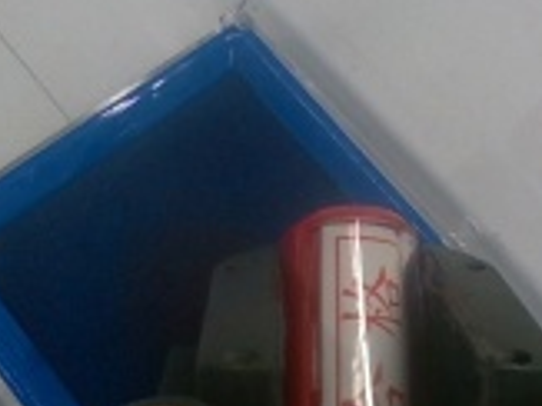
<question>Estimate depth: the red cylindrical stamp at x=350, y=371. In meters, please. A rough figure will do. Format: JSON</question>
<answer>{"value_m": 0.09}</answer>
<question>What's the depth to the point at x=114, y=64 (meters)? A rough figure will do. Format: JSON</question>
<answer>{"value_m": 0.17}</answer>
<question>Of the point at x=124, y=337 and the point at x=493, y=237, is the latter farther from the camera? Format: JSON</question>
<answer>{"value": true}</answer>
<question>does the point at x=144, y=311 sit closer to the lens than the point at x=257, y=381 does
Format: JSON</question>
<answer>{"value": false}</answer>
